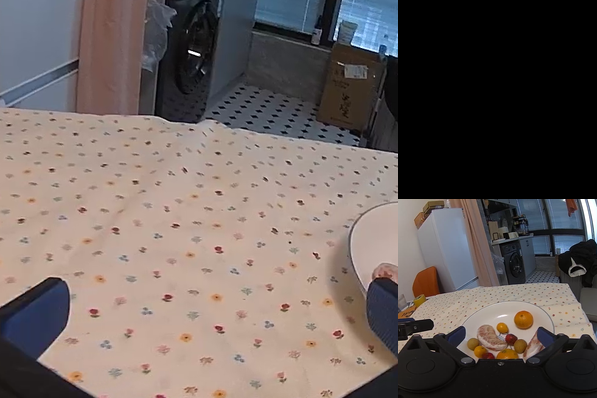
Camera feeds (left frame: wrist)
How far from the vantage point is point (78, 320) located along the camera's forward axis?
0.297m

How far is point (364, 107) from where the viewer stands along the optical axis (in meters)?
2.408

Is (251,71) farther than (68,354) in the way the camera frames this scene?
Yes

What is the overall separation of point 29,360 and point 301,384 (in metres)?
0.241

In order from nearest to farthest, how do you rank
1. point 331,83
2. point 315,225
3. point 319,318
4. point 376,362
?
point 376,362, point 319,318, point 315,225, point 331,83

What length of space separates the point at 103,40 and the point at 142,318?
105.8cm

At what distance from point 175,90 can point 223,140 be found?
4.546ft

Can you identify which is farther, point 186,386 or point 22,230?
point 22,230

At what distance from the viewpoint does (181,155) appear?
490 millimetres

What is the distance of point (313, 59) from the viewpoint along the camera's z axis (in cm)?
264.5

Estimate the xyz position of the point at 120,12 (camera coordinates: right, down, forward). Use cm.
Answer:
(-22.5, -52.4, 118.9)

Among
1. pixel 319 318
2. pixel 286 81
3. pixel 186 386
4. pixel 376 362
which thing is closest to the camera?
pixel 186 386

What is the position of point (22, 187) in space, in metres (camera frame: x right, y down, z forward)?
(-0.171, -0.010, 0.416)

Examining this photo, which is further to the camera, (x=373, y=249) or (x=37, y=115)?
(x=37, y=115)

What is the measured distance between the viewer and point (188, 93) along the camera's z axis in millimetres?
2020

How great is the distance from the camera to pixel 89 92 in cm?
126.0

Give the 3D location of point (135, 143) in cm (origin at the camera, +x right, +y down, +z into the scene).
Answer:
(-7.4, -6.4, 52.0)

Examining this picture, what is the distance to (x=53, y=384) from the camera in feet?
0.226

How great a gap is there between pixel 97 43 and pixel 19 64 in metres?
0.282

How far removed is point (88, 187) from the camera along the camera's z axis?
431 millimetres

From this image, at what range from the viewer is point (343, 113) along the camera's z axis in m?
2.457

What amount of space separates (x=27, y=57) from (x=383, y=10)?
2.310 m

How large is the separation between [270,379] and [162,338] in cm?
7.7
